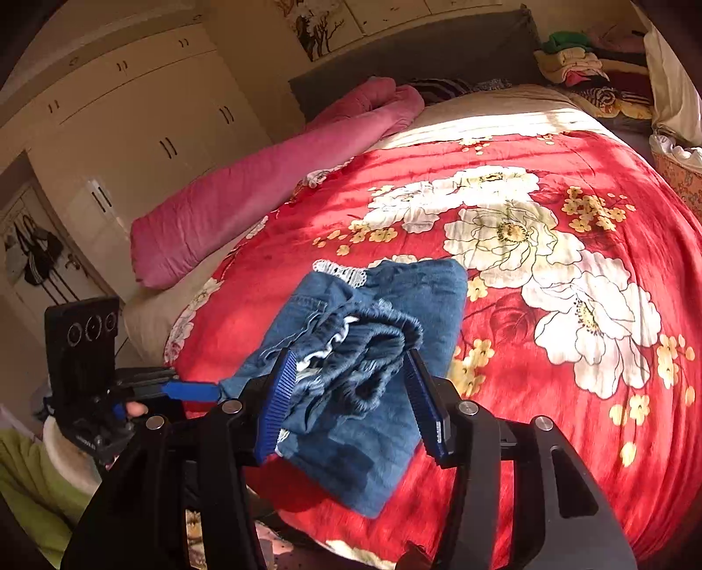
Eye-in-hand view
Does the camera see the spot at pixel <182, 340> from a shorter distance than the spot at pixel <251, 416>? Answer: No.
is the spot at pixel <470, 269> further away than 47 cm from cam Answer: No.
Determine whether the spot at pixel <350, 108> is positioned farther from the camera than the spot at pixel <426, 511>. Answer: Yes.
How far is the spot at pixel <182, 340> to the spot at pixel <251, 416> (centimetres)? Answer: 44
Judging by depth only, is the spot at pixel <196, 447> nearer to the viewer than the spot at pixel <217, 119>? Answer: Yes.
